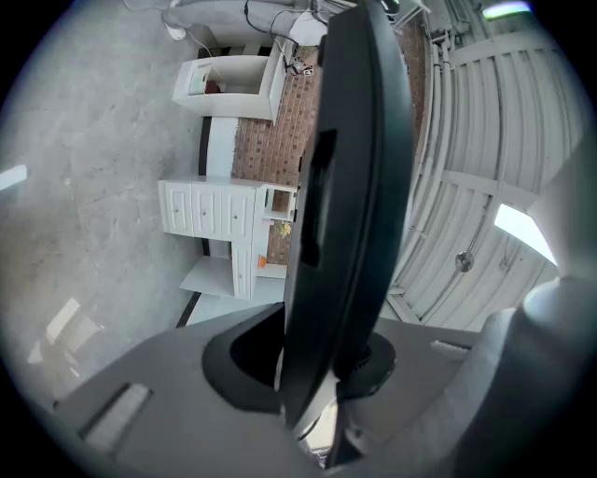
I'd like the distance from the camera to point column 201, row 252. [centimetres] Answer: Looks like 154.6 centimetres.
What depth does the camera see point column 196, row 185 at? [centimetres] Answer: The depth is 75.2 centimetres.
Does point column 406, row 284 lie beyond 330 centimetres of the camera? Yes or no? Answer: No
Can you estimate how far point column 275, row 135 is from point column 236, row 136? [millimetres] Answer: I'd say 395 millimetres.
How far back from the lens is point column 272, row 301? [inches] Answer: Close to 52.7 inches.
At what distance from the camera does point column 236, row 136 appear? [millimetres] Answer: 1164 millimetres or so.
